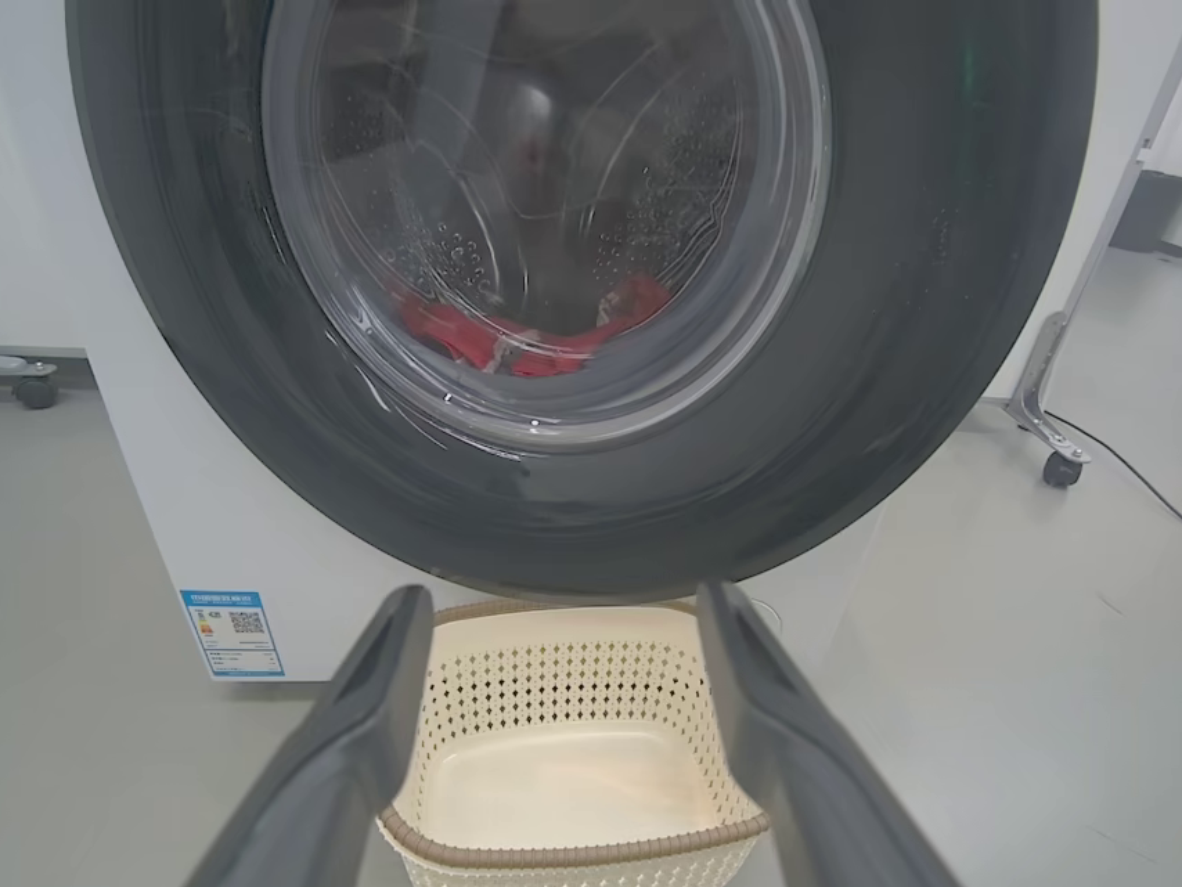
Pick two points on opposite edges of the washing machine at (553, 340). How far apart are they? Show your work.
Physical span ≈ 46.4 cm
Opposite edges: (85, 340), (1013, 340)
Span in pixels = 1013 - 85 = 928 px
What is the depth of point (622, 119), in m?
0.365
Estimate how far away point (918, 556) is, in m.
0.765
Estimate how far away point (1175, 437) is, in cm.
103.2
